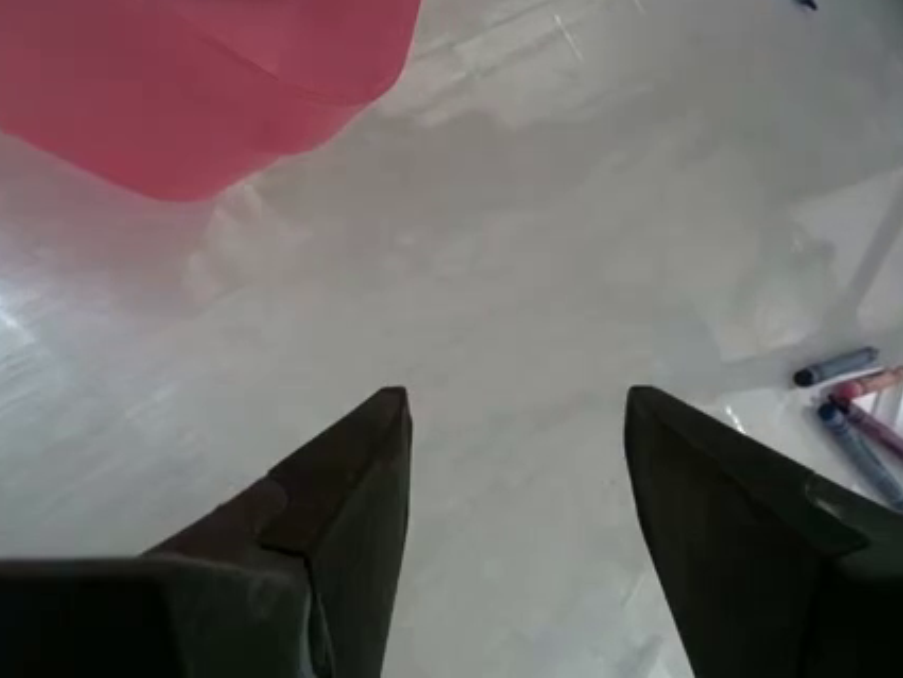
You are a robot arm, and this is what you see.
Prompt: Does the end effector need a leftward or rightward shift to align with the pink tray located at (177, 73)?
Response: left

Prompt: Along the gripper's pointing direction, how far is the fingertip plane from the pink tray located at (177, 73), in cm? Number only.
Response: 2.5

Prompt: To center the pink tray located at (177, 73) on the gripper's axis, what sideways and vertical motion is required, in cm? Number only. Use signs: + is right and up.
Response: (-5.7, 5.2)

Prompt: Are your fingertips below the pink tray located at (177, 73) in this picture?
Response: yes

